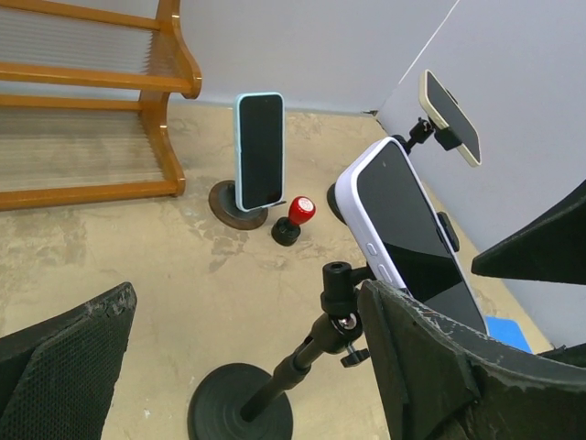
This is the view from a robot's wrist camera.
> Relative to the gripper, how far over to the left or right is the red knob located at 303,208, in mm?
46 mm to the right.
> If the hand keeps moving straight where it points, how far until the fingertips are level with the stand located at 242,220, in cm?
30.8 cm.
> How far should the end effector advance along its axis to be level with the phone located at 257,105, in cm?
35.4 cm.
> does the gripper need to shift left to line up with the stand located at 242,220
Yes.
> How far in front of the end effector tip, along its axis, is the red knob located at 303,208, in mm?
298 mm.
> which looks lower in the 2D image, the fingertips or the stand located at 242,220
The fingertips.
